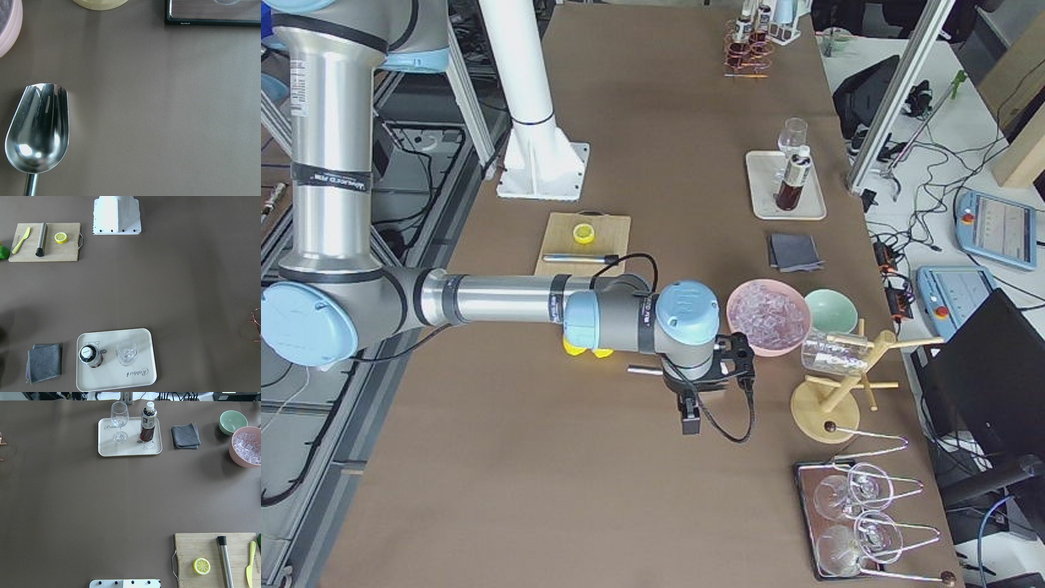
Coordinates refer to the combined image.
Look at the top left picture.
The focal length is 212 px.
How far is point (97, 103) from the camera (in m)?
0.37
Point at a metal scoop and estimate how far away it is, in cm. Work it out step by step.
Position in the image: (39, 128)
Endpoints: (6, 137), (62, 158)
Size in pixels = √((62 − 6)² + (158 − 137)²) = 60 px
Real size ≈ 9.3 cm
Distance from the camera = focal length × real size / size in pixels = 212 × 9.3 / 60 = 32.9 cm
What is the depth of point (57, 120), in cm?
35.1
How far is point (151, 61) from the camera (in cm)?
37.5
